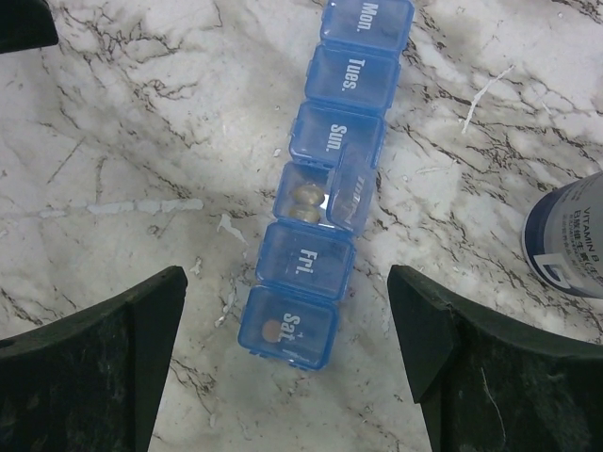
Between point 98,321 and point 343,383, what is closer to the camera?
point 98,321

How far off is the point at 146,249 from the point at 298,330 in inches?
3.58

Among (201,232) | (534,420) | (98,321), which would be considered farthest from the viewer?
(201,232)

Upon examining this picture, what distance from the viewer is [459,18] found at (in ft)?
0.614

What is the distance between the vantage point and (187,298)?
0.183 m

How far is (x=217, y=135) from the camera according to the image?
0.630 ft

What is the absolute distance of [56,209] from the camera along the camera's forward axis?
0.642ft

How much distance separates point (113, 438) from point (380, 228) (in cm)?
13.2

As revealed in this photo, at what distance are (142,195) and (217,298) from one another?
6.7cm

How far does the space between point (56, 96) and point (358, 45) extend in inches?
6.58

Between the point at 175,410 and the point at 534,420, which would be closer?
the point at 534,420

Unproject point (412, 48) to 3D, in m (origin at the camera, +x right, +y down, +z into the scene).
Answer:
(0.056, -0.091, 0.188)

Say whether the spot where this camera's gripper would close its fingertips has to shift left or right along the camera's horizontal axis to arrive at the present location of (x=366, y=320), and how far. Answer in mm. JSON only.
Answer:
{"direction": "right", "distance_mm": 37}

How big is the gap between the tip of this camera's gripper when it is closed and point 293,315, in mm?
19

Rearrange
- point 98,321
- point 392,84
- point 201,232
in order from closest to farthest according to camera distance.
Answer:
point 98,321
point 392,84
point 201,232

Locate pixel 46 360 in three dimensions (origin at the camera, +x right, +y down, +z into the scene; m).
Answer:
(-0.047, 0.024, 0.067)

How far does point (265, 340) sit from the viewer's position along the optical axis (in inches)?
6.06

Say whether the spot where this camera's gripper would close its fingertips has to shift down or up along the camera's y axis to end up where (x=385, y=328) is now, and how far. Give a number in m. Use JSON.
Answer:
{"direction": "down", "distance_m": 0.028}

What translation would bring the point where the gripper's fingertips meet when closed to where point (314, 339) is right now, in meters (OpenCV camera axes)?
(0.011, 0.027, 0.002)

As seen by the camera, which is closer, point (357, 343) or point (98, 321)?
point (98, 321)

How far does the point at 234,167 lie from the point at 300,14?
0.090 metres

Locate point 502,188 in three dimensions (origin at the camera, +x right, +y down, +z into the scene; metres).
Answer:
(0.095, -0.018, 0.175)

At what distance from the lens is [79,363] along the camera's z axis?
0.077 metres

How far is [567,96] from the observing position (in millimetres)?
177

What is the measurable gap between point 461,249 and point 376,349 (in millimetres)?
61

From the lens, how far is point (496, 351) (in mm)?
71

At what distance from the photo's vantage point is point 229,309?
0.180 meters
